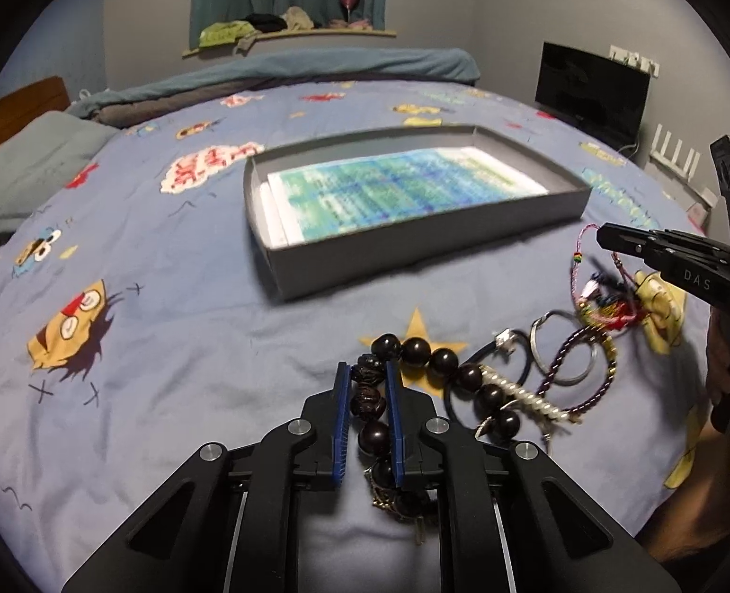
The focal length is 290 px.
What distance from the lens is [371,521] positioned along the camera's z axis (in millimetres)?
91

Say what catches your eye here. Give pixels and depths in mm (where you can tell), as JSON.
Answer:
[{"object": "dark bead bracelet", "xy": [420, 354]}, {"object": "bed", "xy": [157, 318], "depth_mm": 147}, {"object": "grey box", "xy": [417, 243], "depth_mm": 167}]

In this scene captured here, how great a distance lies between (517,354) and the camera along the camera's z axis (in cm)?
14.1

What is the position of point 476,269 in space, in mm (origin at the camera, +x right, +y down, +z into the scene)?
(72, -17, 178)

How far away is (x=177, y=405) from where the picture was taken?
10.9 cm

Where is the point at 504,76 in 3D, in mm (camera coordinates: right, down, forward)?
(997, -1593, 1479)

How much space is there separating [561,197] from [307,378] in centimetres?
23.2

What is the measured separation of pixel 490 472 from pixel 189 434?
0.121 m

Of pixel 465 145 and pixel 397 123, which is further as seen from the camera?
pixel 397 123

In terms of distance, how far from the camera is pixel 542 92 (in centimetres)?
117.9

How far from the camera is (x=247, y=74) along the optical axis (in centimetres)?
78.8

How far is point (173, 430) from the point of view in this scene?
0.102m

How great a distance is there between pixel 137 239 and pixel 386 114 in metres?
0.470

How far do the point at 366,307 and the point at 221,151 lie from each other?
0.373 meters

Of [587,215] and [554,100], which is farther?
[554,100]

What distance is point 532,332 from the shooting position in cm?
14.6

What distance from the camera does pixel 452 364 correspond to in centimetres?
12.8

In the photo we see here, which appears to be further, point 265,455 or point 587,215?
point 587,215
